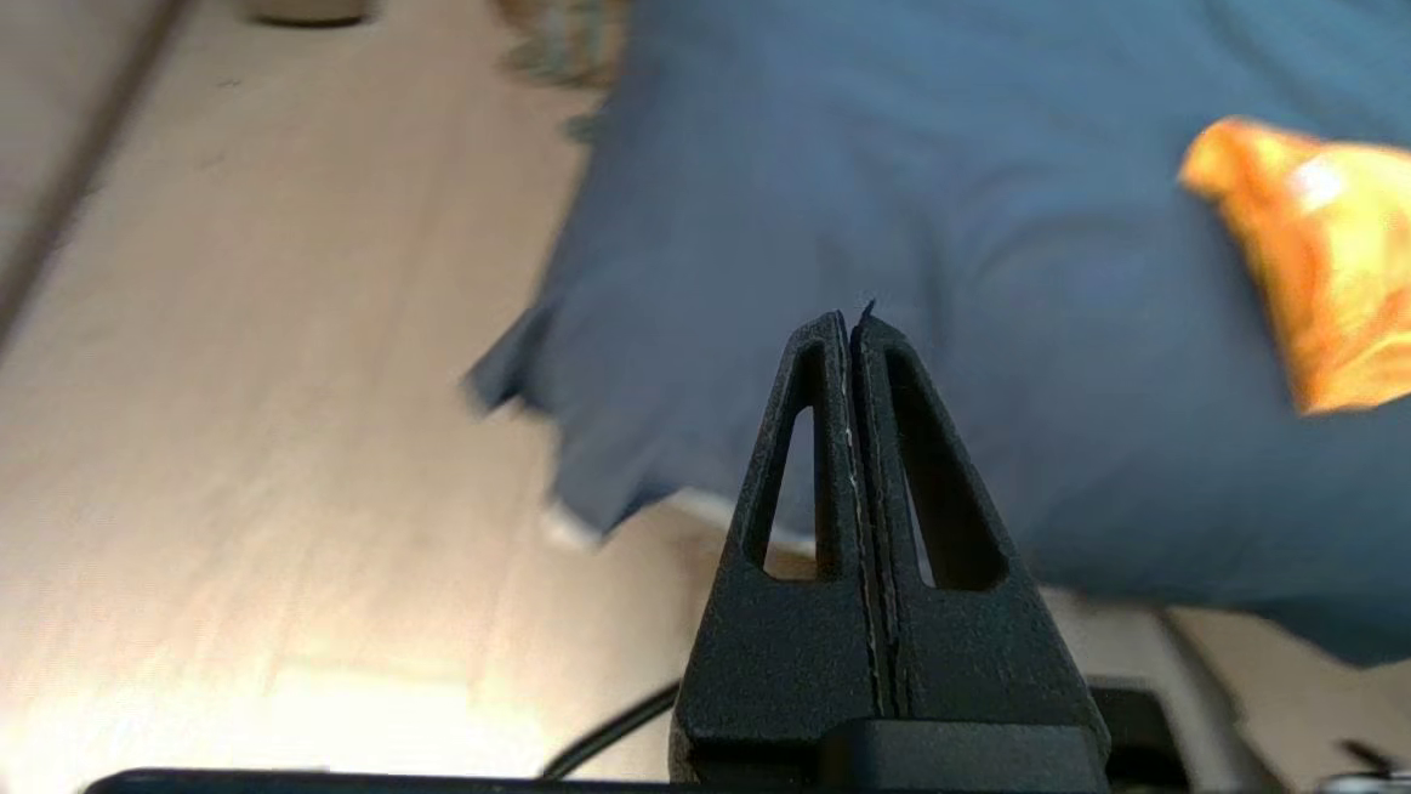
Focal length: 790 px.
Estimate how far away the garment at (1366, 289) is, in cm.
44.6
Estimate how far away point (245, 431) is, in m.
0.801
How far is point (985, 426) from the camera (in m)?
0.414
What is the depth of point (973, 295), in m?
0.405
